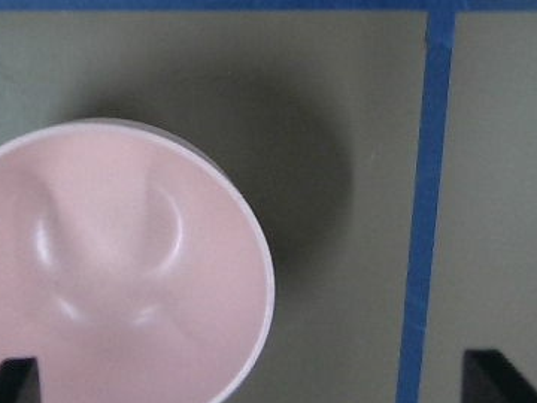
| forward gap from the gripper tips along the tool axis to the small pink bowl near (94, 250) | 0.128 metres. |
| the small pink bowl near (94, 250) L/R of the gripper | Left. |
